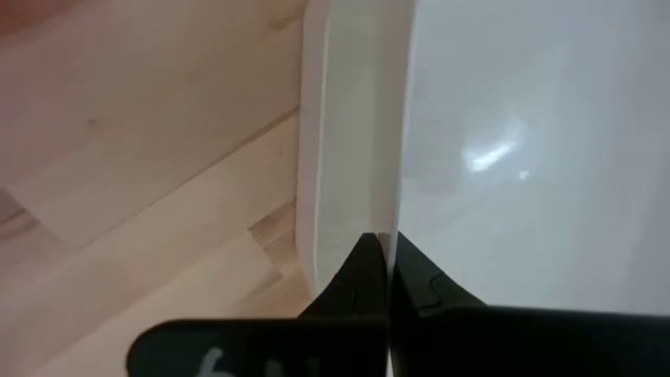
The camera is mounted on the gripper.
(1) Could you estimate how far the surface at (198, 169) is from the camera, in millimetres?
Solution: roughly 187mm
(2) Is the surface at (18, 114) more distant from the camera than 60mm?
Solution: yes
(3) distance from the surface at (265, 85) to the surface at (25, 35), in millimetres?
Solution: roughly 107mm
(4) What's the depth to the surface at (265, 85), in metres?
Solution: roughly 0.191m
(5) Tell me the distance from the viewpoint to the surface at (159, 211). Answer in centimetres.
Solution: roughly 18.4cm
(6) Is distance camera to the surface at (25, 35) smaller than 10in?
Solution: yes
